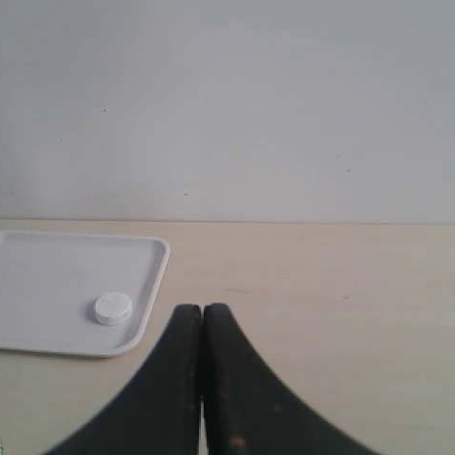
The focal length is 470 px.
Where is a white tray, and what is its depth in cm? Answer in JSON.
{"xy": [21, 293], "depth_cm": 55.0}
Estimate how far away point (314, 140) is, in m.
0.575
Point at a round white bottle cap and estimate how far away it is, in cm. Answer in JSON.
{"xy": [114, 305], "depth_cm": 50.7}
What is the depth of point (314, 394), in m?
0.415
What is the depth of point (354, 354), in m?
0.450
